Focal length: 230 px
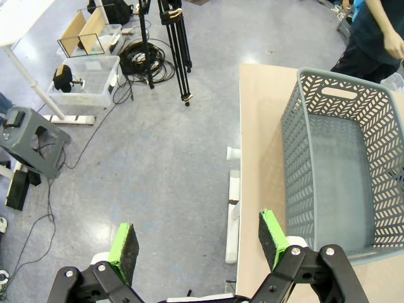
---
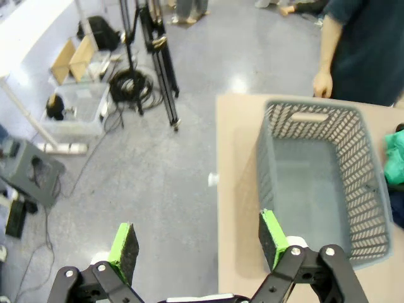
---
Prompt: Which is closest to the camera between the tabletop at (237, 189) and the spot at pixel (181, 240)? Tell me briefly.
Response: I'd say the tabletop at (237, 189).

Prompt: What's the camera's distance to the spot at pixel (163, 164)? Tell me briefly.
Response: Its depth is about 1.43 metres.

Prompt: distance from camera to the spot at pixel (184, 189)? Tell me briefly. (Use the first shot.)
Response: 1.27 metres, roughly.

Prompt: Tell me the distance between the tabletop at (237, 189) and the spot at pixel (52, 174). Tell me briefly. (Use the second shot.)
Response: Somewhere around 1.37 metres.

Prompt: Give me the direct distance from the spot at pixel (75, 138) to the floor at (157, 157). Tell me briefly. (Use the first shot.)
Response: Around 0.62 metres.

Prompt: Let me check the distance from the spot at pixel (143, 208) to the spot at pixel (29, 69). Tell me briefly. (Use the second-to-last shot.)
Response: I get 1.93 metres.

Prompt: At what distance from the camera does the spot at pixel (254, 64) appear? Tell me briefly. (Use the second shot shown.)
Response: It's 1.82 metres away.

